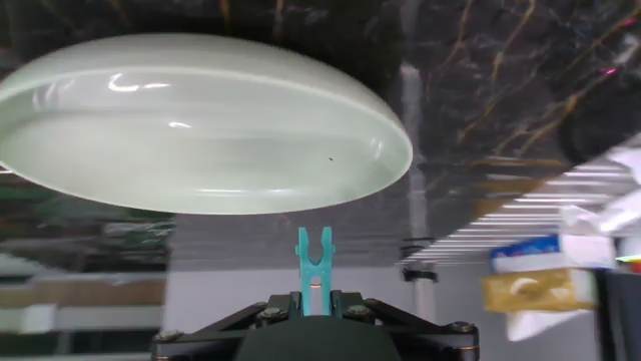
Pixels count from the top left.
For the spot at pixel (x=109, y=51) and the spot at pixel (x=197, y=165), which is farther from the camera?

When the spot at pixel (x=109, y=51) and the spot at pixel (x=197, y=165) are compared by camera distance, the farther is the spot at pixel (x=197, y=165).

How far is the spot at pixel (x=357, y=178) from where the picture was taken? Roughly is fine.

The spot at pixel (x=357, y=178) has a depth from the camera of 29 centimeters.

If I'm looking through this camera, how far away is the spot at pixel (x=608, y=61)? Roughly is fine.

The camera's distance to the spot at pixel (x=608, y=61) comes out to 25 centimeters.

What depth does the camera see the spot at pixel (x=502, y=63) at? Roughly is fine.

Along the camera's viewing axis, the spot at pixel (x=502, y=63) is 24 centimeters out.

